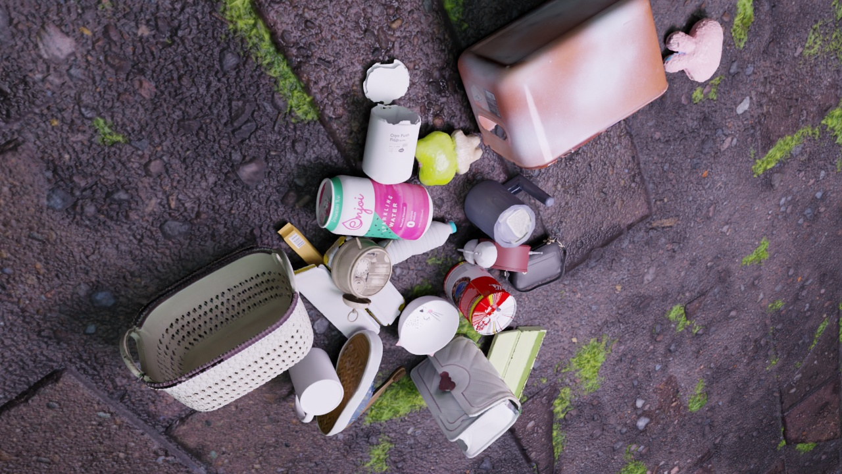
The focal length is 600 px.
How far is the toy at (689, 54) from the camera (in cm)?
105.5
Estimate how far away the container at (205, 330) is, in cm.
87.5
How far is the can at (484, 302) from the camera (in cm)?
107.1
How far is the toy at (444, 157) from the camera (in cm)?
96.1
